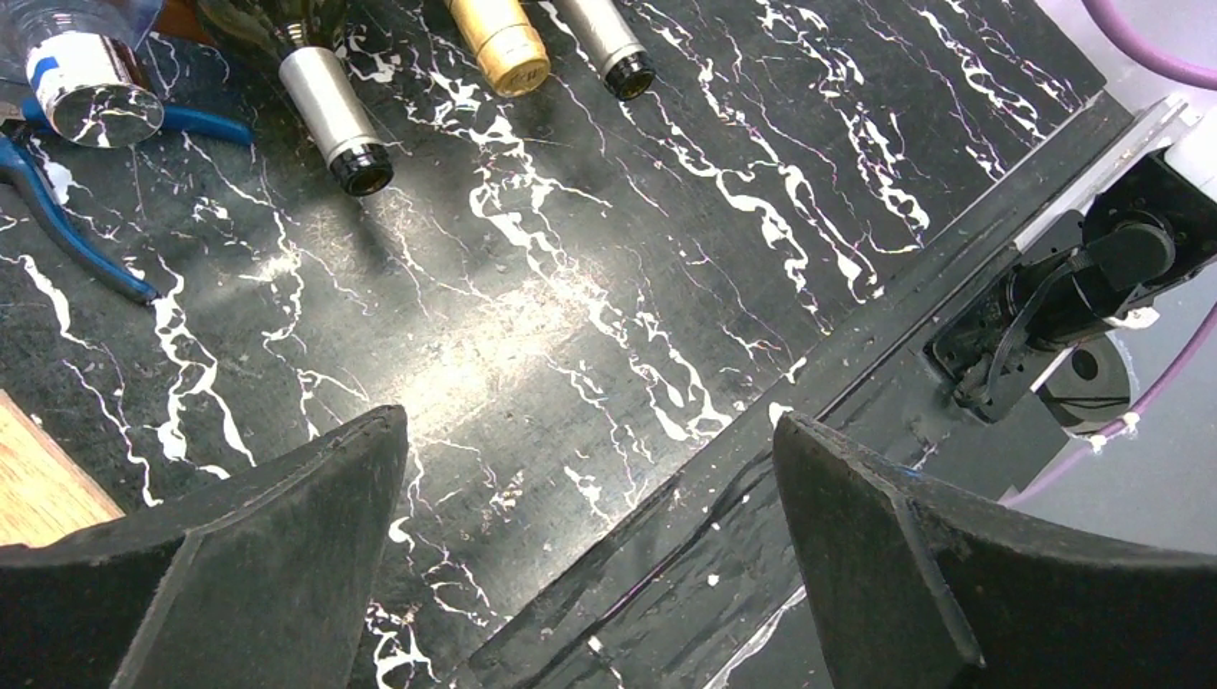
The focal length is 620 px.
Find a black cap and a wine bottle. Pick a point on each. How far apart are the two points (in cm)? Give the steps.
Black cap: at (360, 168), depth ≈ 28.8 cm
Wine bottle: at (280, 35), depth ≈ 29.5 cm
Offset across the image ≈ 7.9 cm
Depth offset = 29.5 − 28.8 = 0.7 cm
Total distance = √(offset across the image² + depth offset²) = √(7.9² + 0.7²) = 7.9 cm
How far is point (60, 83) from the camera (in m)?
0.203
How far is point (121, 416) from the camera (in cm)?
31.9
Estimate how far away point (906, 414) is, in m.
0.420
